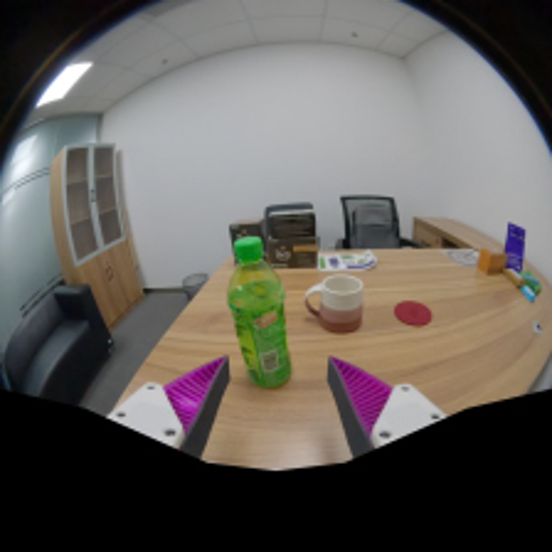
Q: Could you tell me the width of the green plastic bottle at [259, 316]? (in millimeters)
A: I'd say 54 millimeters.
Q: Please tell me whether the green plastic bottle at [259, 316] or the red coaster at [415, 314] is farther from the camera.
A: I think the red coaster.
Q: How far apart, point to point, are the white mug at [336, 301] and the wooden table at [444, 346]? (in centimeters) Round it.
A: It's about 22 centimeters.
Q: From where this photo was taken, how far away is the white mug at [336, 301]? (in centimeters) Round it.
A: Depth: 33 centimeters.
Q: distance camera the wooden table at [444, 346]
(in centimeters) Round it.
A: That's 27 centimeters.
